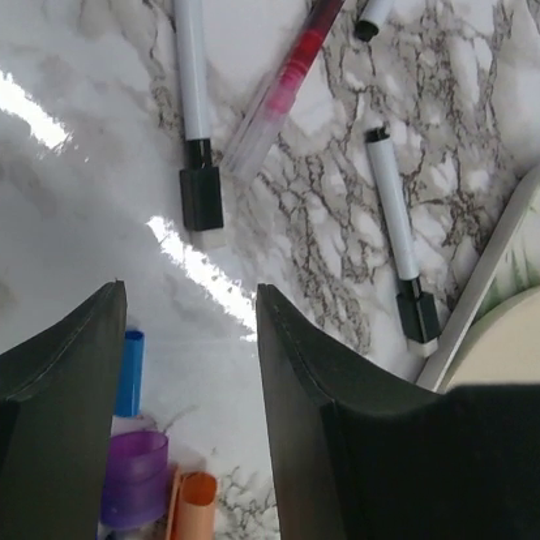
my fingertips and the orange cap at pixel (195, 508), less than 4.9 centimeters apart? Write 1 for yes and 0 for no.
0
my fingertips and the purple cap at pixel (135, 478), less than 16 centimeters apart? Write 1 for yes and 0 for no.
1
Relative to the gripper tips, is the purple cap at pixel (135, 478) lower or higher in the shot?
lower
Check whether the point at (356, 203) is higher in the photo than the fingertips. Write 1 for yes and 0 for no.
1
